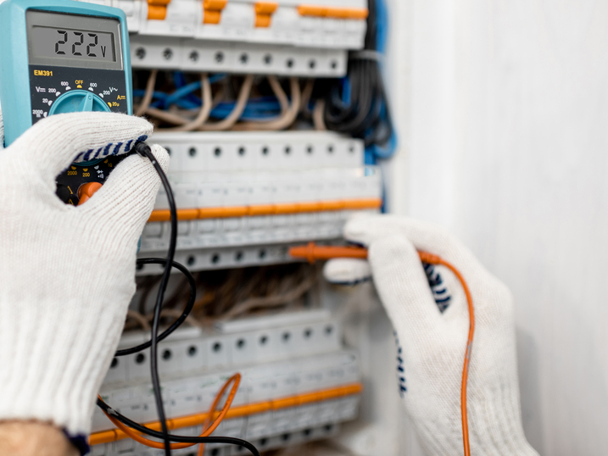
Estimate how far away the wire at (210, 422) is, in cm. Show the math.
Edge pixels: (96, 402), (240, 377)
Real size ≈ 7.7 cm
Size in the image = sqrt((240 - 96)^2 + (402 - 377)^2) = 146 px
Focal length ≈ 820 px
Depth = focal length * real size / size in the image = 820 * 7.7 / 146 = 43.2 cm
